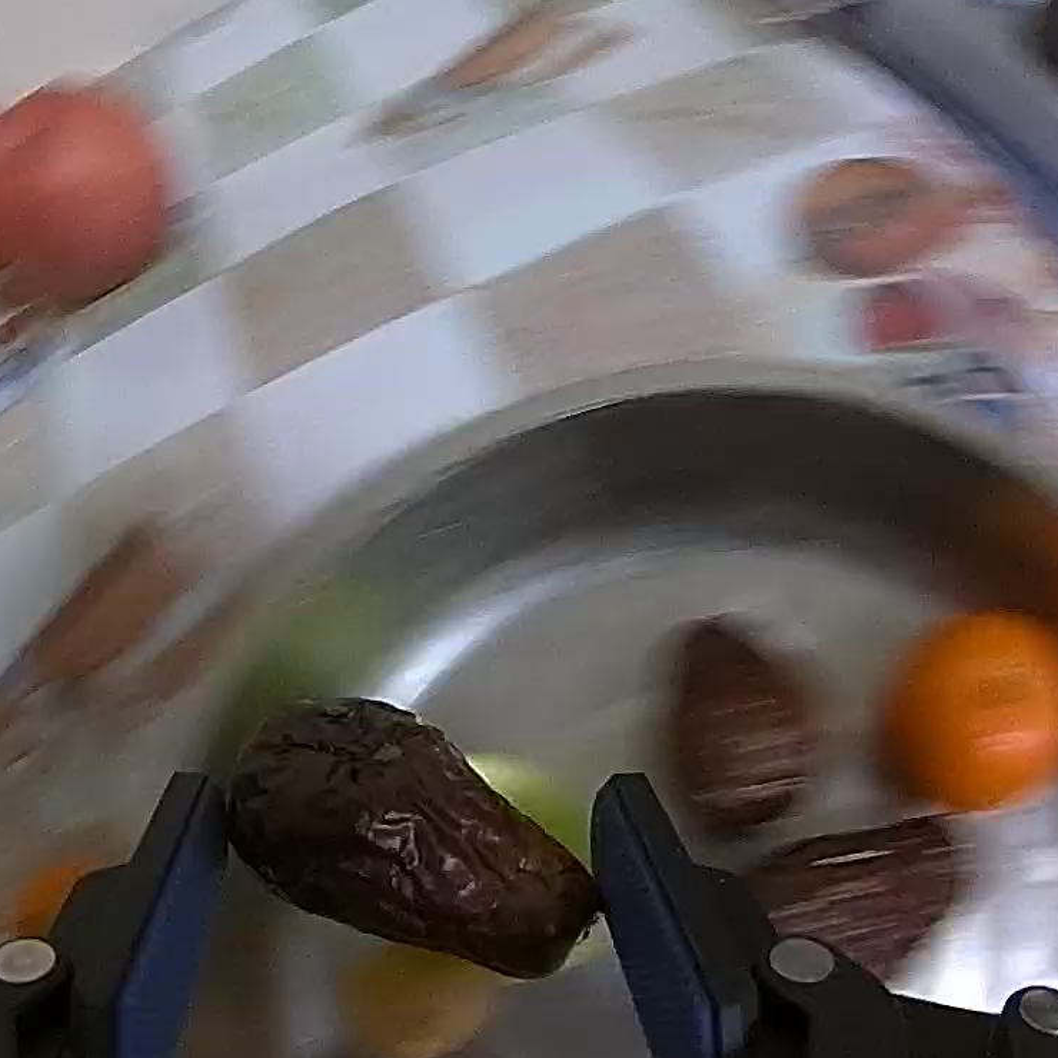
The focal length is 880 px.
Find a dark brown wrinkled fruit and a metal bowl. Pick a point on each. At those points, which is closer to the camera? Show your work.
Dark brown wrinkled fruit: at (361, 815), depth ≈ 11.1 cm
Metal bowl: at (512, 584), depth ≈ 19.8 cm
Depths: 11.1 < 19.8
Closer: dark brown wrinkled fruit
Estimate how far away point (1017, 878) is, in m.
0.142
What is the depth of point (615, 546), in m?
0.194
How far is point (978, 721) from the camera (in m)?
0.131
